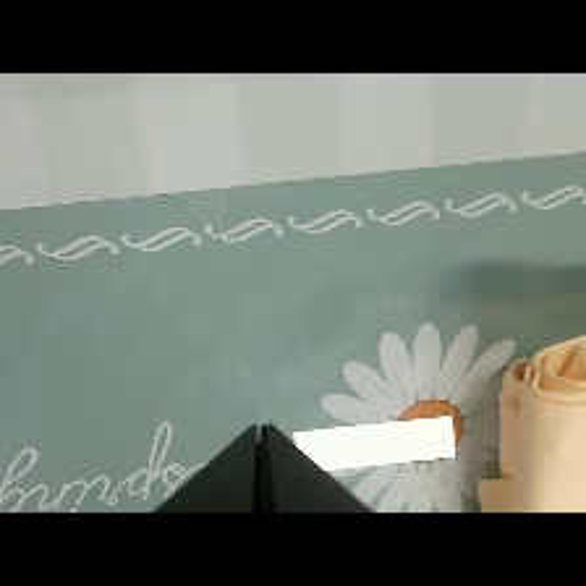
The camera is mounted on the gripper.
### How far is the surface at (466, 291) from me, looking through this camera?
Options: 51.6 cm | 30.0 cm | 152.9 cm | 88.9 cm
30.0 cm

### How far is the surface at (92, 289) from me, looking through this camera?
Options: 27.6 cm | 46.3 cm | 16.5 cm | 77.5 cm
27.6 cm

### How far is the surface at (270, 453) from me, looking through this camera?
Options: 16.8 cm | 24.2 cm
16.8 cm

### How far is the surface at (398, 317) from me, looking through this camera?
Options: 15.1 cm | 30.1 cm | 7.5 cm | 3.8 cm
30.1 cm

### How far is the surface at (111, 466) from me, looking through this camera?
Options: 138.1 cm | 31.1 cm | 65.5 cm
31.1 cm

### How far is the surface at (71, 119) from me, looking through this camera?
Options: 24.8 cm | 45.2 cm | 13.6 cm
24.8 cm

